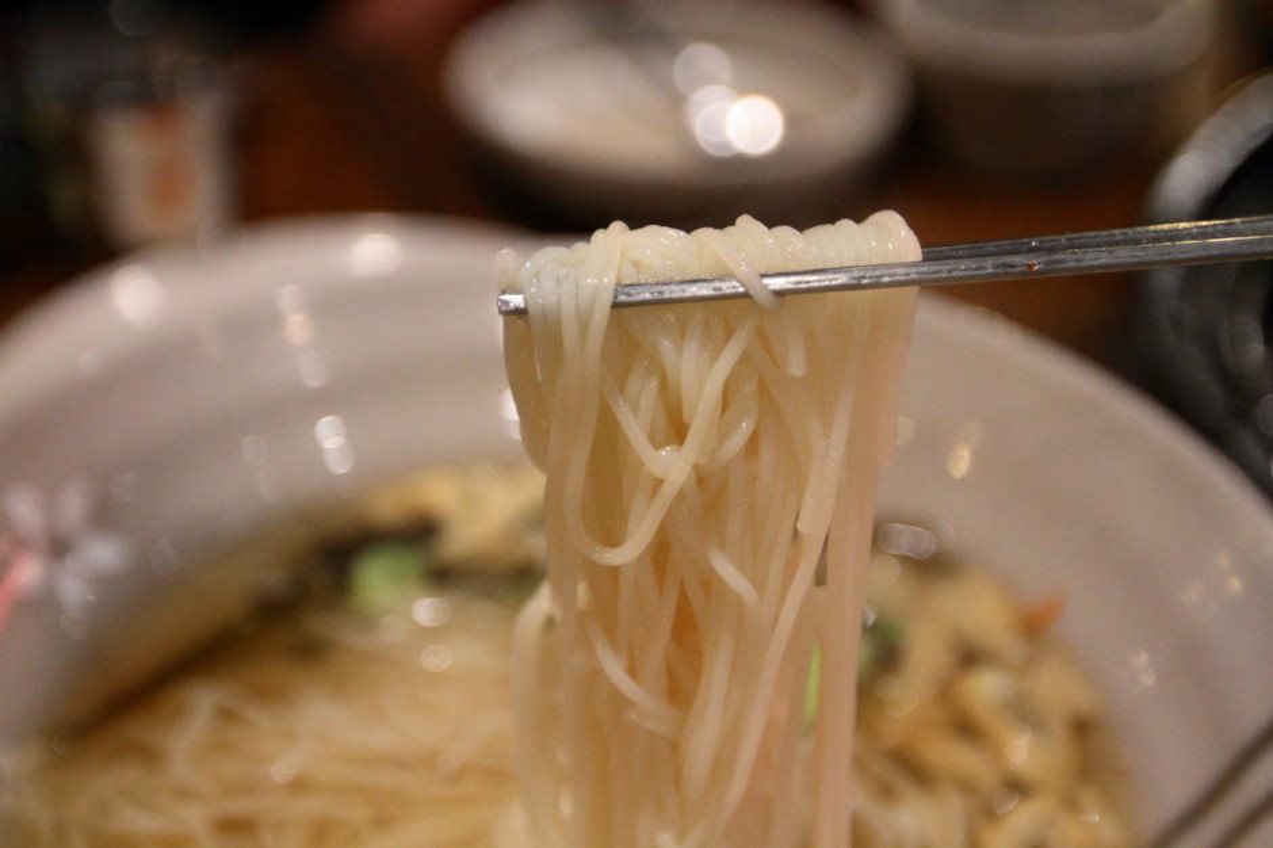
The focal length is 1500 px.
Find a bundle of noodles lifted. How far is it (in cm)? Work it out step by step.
Location: (698, 533)
Edges: (671, 841), (741, 218)
Span in pixels = sqrt((741 - 671)^2 + (841 - 218)^2) = 627 px
Physical span: about 8.0 cm
Depth = focal length * physical span / span in pixels = 1500 * 8.0 / 627 = 19.1 cm
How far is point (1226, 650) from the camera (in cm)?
22.9
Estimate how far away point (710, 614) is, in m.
0.195
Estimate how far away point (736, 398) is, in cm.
18.6
